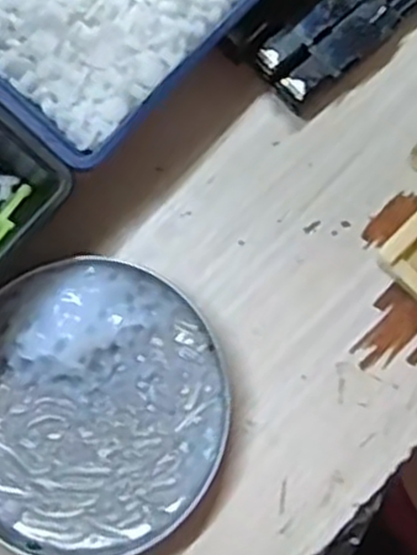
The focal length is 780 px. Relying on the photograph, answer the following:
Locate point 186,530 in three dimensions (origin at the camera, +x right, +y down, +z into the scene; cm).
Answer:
(-1.1, 12.6, 41.9)

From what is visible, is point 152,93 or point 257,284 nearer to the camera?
point 152,93

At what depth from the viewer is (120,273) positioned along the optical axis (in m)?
0.424

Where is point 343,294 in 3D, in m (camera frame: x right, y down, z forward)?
(0.073, 0.008, 0.429)

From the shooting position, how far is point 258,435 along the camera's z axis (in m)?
0.421

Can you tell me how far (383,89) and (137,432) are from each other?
0.234 metres

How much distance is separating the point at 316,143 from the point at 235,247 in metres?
0.076

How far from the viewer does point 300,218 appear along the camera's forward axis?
1.432ft

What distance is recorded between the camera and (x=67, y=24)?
1.304ft

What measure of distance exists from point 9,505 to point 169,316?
124mm

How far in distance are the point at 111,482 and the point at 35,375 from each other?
6.8 cm

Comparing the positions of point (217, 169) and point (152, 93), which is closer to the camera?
point (152, 93)

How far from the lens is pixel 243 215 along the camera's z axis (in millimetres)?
439

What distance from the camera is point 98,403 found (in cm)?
42.6

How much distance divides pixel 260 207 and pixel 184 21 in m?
0.112

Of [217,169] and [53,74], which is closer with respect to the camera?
[53,74]

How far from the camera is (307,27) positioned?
0.431 metres

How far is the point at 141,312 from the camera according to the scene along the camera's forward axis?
42.6cm

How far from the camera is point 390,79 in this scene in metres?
0.444

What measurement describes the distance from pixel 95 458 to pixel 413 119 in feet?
0.836

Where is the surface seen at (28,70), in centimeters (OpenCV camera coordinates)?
(-9.5, -10.9, 40.2)
